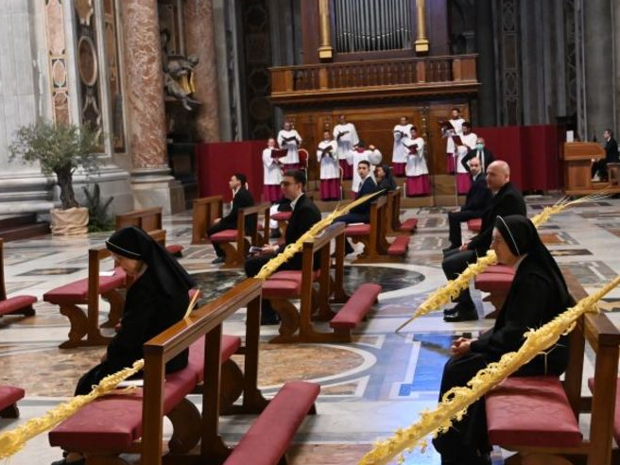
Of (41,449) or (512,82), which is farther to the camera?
(512,82)

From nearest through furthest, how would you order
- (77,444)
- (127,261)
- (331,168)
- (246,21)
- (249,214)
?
(77,444) < (127,261) < (249,214) < (331,168) < (246,21)

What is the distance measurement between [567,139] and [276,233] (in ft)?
33.4

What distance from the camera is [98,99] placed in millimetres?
17374

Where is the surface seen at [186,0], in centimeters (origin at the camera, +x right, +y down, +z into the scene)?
(-314, -590, 2526)

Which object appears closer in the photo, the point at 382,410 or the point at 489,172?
the point at 382,410

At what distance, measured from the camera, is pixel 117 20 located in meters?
18.7

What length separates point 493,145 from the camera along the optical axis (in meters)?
23.3

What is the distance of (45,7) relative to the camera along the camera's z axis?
53.1 feet

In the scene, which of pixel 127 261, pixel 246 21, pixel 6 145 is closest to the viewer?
pixel 127 261

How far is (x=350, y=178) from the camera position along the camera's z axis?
22.2 metres

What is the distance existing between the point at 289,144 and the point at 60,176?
22.2 feet

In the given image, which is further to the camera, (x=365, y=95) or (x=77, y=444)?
(x=365, y=95)

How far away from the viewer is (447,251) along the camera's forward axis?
8.56 meters

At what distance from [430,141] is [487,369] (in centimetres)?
1890

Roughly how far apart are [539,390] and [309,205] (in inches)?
178

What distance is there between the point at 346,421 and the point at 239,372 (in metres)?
0.62

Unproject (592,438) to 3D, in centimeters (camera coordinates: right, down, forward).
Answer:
(94, 68, 335)

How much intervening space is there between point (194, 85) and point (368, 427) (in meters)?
21.1

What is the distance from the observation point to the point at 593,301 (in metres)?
3.55

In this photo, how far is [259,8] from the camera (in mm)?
30176

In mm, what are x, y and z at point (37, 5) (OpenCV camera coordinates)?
(-4439, -3701, 16131)

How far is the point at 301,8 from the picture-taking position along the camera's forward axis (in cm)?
2500
